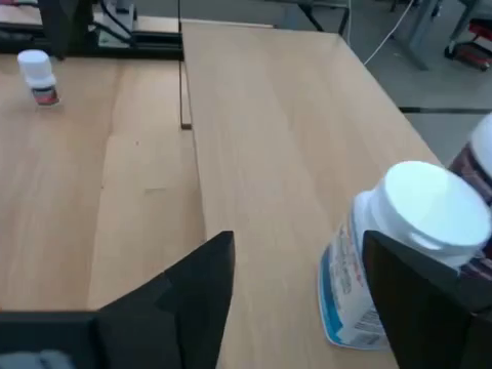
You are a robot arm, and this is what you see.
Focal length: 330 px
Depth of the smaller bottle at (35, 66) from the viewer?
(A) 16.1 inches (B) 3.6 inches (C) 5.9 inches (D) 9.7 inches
A
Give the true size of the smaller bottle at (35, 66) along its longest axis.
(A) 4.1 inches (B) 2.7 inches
B
